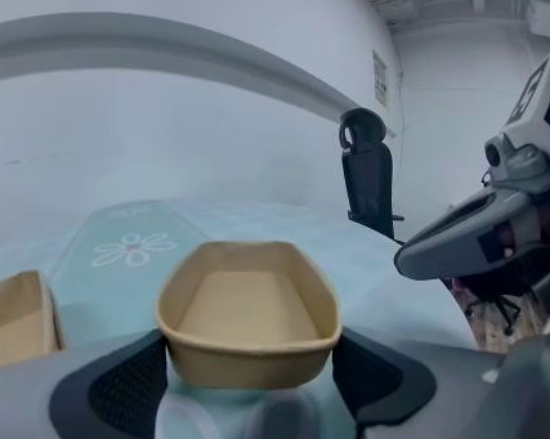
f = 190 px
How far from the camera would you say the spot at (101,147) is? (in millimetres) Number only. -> 573
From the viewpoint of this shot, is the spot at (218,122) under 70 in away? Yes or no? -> yes
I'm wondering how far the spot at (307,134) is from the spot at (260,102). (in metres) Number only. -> 0.443
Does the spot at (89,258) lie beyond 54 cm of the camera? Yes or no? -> no
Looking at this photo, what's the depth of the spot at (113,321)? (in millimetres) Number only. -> 131
